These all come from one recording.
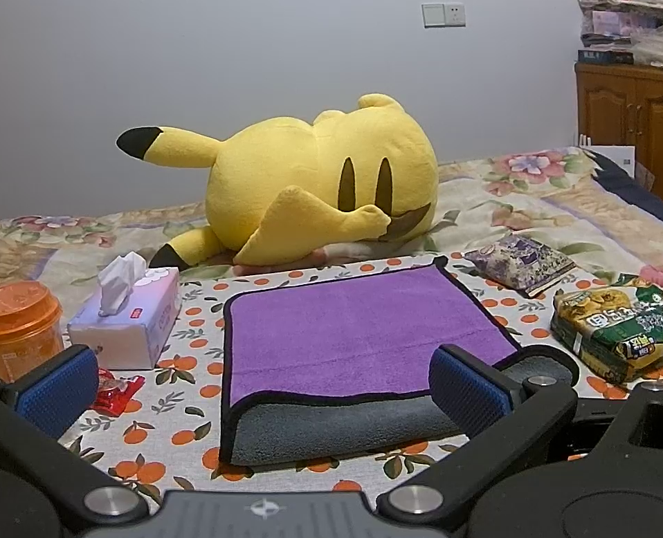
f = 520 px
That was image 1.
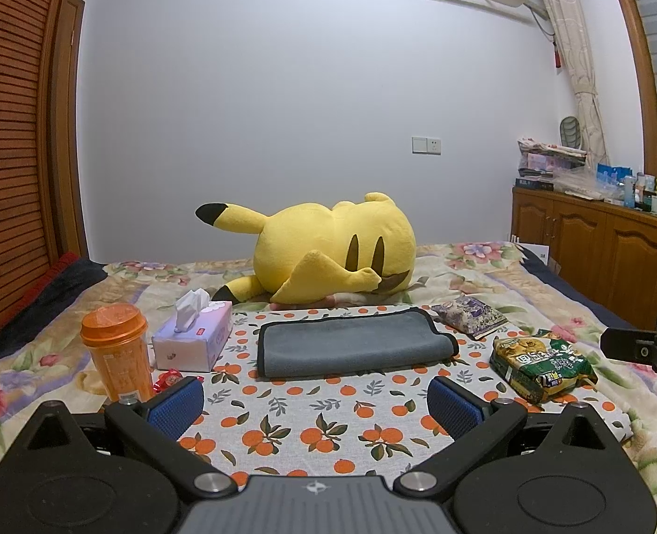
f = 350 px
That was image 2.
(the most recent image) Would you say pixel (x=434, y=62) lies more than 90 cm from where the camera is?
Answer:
yes
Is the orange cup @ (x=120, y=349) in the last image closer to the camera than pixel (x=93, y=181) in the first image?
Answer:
yes
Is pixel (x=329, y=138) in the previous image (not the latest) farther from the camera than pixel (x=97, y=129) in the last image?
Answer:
no
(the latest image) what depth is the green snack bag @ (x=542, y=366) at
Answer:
40.1 cm
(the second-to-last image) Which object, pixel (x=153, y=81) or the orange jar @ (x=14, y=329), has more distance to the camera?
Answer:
pixel (x=153, y=81)
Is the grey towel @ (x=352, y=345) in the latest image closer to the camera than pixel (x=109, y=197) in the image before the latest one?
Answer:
yes
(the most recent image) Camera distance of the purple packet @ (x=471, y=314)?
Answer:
60.4 cm
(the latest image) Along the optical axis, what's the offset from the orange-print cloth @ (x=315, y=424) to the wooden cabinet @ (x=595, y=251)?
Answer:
87.9 cm
